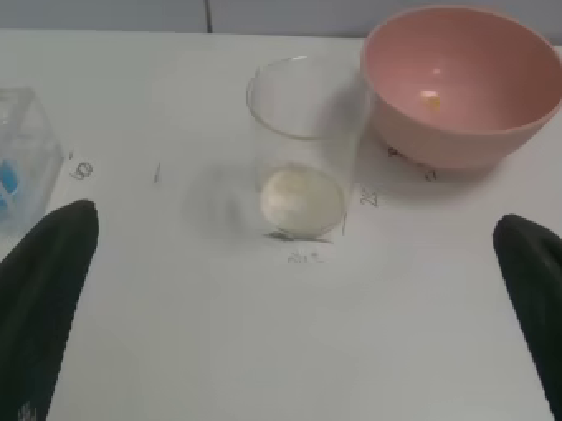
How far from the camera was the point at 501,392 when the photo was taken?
332 millimetres

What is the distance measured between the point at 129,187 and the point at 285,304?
0.527 ft

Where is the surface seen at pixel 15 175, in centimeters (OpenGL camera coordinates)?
(-19.4, 2.6, -38.4)

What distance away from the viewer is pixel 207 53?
531mm

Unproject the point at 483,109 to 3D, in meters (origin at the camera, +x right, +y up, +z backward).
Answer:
(0.167, 0.083, -0.461)

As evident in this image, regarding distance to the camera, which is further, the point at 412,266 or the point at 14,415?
the point at 412,266

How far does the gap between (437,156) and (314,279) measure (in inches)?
4.97

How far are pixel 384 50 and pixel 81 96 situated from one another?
0.271 m

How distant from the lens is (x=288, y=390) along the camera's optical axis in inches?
12.95

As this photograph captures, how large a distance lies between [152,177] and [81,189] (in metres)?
0.057

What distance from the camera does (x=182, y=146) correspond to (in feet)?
1.493

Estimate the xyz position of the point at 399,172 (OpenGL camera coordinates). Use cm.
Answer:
(9.4, 3.0, -44.0)

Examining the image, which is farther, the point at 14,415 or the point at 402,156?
the point at 402,156

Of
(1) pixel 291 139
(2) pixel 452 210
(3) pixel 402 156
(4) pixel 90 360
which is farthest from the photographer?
(3) pixel 402 156

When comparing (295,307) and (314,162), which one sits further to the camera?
(295,307)

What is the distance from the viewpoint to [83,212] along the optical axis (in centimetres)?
10.9

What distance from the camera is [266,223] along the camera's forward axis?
406mm

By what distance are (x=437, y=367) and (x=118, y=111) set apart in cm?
33.9

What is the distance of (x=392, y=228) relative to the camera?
407 mm

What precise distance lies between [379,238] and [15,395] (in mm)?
343

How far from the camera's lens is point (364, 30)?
54.3 cm

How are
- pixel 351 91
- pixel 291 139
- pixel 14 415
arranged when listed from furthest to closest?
pixel 351 91 > pixel 291 139 > pixel 14 415

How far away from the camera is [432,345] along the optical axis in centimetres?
35.0
